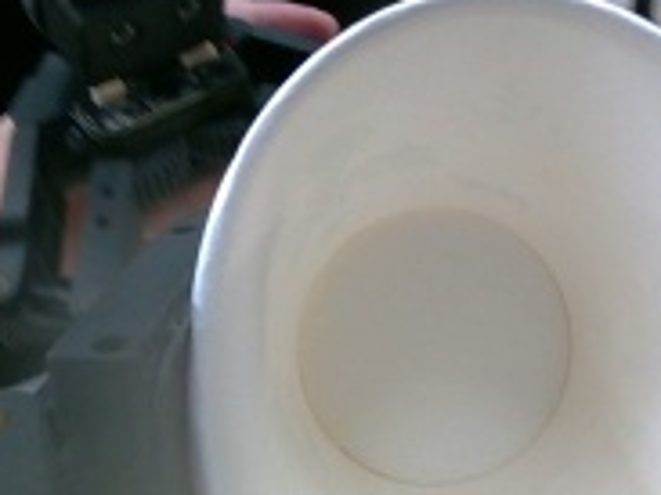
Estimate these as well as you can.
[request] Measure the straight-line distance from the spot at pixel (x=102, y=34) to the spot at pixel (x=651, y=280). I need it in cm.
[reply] Approximately 16.5 cm.
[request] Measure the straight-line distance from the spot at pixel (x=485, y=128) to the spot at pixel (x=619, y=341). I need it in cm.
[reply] Approximately 3.9 cm.
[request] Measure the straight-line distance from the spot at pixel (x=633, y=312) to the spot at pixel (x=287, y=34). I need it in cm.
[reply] Approximately 17.1 cm.
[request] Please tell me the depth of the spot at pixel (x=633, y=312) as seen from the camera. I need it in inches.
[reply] Approximately 4.1 in.
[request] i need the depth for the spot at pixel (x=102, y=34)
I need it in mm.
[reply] Approximately 213 mm.
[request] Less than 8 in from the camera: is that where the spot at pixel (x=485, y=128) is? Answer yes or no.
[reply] Yes.
